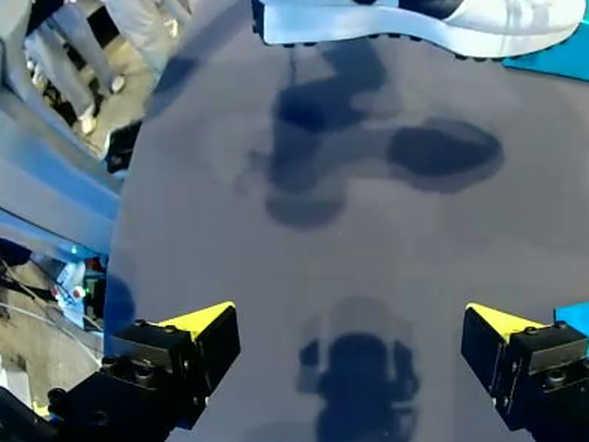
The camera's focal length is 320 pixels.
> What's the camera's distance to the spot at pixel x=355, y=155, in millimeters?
412 millimeters
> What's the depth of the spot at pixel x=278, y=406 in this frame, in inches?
13.4 inches
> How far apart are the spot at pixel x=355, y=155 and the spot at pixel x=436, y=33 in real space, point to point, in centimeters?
23.7 centimeters
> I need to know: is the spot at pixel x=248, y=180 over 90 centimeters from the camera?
no
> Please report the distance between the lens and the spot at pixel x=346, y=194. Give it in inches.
15.7 inches
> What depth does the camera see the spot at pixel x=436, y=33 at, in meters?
0.180 meters
